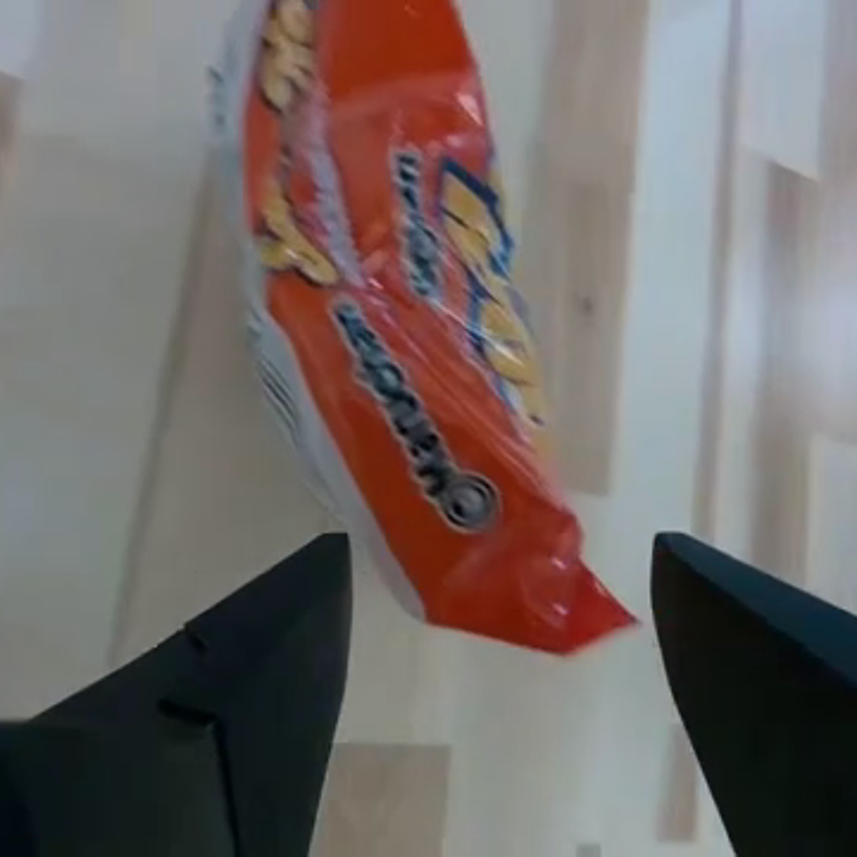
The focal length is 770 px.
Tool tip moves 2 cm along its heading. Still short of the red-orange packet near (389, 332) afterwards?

no

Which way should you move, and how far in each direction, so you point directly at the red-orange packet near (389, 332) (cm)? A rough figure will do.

2 cm left, then 3 cm up

